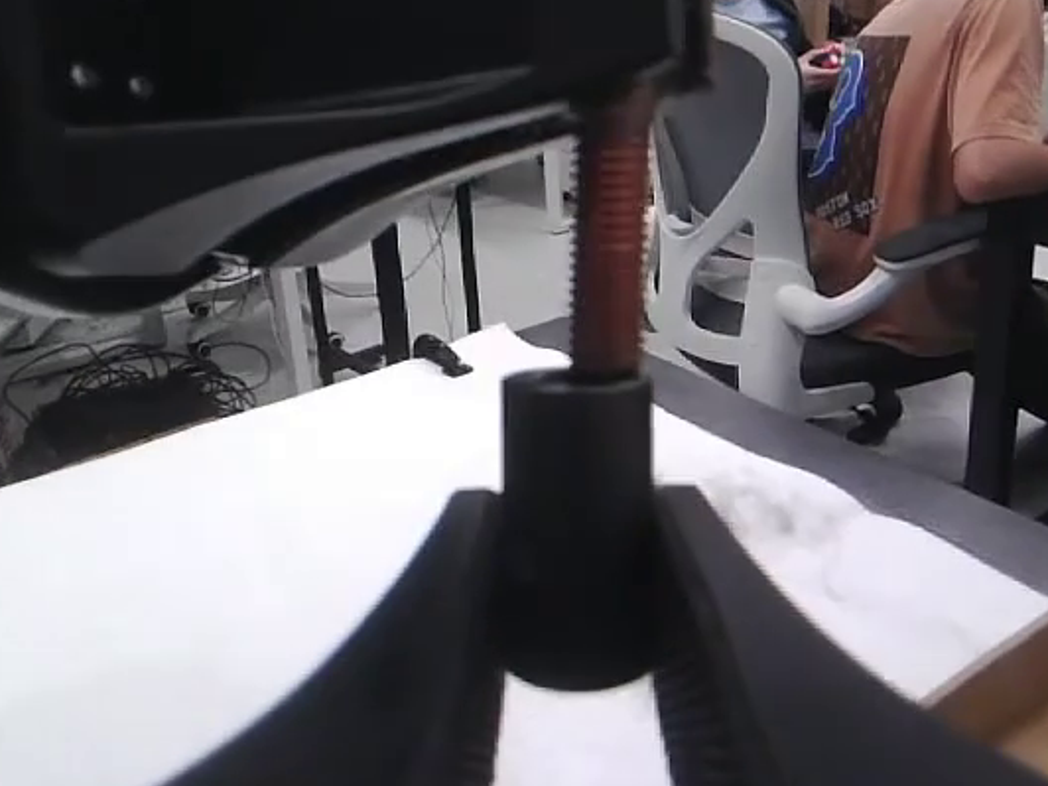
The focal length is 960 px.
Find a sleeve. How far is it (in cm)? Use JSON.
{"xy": [574, 540], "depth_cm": 10.6}
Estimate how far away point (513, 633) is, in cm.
10.8
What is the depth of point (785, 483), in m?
0.64
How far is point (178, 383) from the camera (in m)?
2.14
